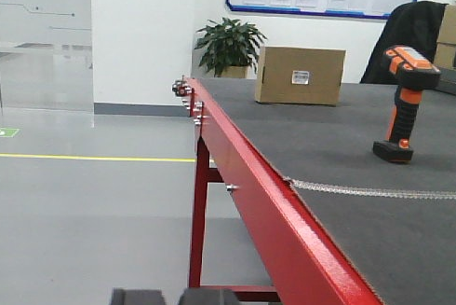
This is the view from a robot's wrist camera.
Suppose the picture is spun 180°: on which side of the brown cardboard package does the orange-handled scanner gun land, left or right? Left
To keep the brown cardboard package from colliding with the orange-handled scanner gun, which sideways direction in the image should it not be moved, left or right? Right
